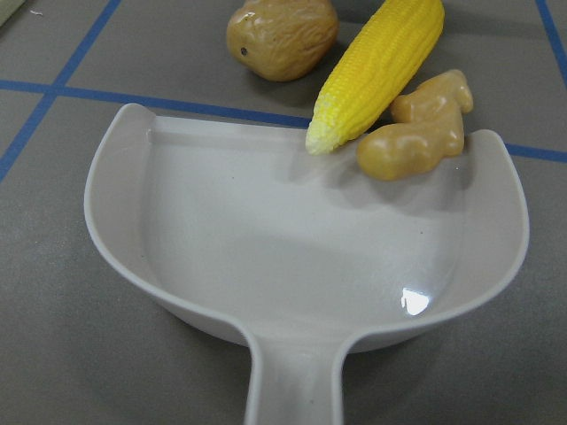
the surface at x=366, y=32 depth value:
28.0 centimeters
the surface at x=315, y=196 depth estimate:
25.4 centimeters
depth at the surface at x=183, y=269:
22.7 centimeters
